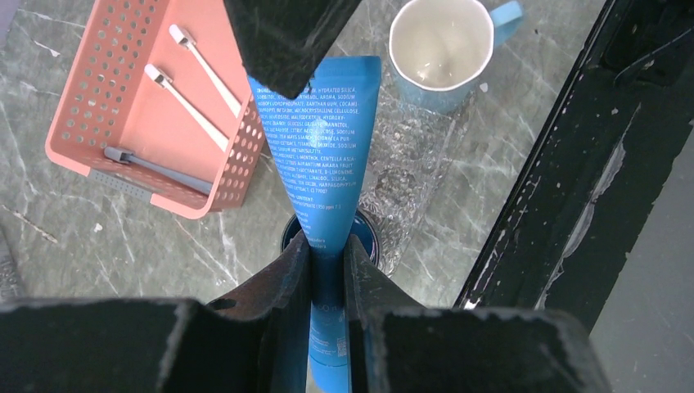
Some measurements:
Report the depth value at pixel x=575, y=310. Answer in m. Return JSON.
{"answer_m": 0.349}
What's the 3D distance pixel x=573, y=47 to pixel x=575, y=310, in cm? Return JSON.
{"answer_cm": 27.1}
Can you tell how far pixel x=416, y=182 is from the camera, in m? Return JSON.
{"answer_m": 0.388}
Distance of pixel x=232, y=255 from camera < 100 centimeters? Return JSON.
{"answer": true}
